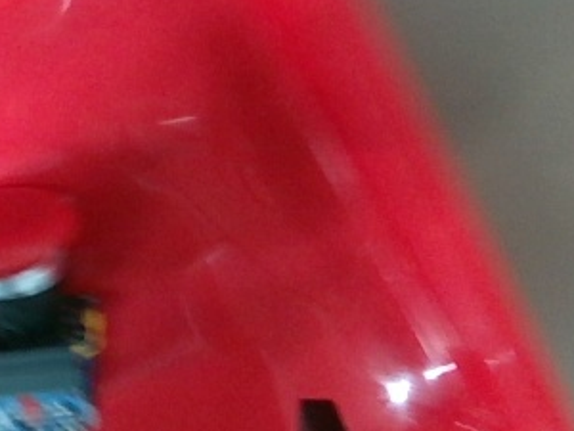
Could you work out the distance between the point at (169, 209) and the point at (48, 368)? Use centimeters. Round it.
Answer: 6 centimetres
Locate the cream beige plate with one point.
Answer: Not in this picture
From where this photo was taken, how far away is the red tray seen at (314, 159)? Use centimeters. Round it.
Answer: 23 centimetres
